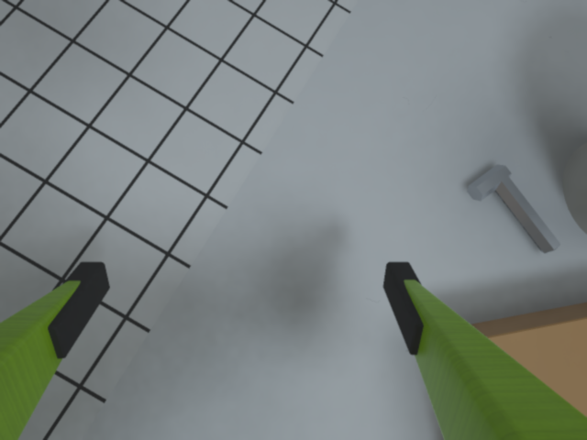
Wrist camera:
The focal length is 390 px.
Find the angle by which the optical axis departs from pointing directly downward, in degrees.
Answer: 13 degrees.
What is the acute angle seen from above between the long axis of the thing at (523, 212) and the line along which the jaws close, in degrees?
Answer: 55 degrees.
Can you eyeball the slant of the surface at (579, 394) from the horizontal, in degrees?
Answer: 0 degrees.
